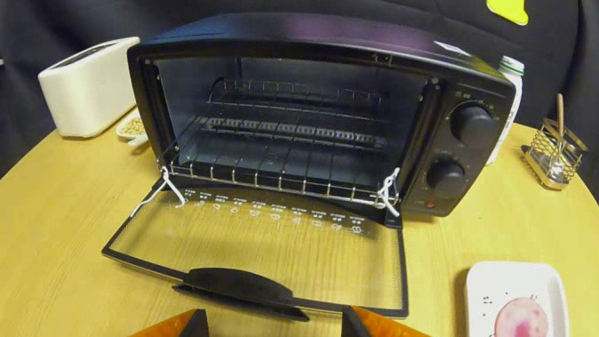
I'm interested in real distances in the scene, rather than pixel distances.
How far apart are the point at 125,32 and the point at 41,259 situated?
65.3 cm

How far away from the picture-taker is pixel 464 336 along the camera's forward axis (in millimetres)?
193

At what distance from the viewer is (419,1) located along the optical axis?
0.544 metres

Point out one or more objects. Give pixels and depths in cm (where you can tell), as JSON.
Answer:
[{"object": "wire holder", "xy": [553, 152]}, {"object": "wire rack", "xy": [278, 157]}, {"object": "small dish", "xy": [134, 127], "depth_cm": 41.1}, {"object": "white square plate", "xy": [487, 291], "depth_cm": 23.1}, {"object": "black oven", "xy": [323, 113]}, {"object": "white bottle", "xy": [515, 70]}]

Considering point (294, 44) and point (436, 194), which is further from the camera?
point (436, 194)

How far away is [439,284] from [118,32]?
2.880 feet

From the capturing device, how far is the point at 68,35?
536mm

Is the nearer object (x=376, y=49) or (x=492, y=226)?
(x=376, y=49)

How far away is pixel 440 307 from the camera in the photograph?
22.2 centimetres

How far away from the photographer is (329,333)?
0.664 ft

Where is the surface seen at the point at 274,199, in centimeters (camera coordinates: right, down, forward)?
(-2.9, 4.0, 32.7)

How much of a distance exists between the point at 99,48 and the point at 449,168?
0.635m

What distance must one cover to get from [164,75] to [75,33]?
67.1 centimetres

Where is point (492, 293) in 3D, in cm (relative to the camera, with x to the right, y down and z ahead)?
(20.7, 14.2, 22.8)

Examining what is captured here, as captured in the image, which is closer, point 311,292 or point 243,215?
point 311,292

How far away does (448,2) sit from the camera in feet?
1.752

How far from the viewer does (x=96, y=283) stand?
0.217 m

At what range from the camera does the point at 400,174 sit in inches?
10.62
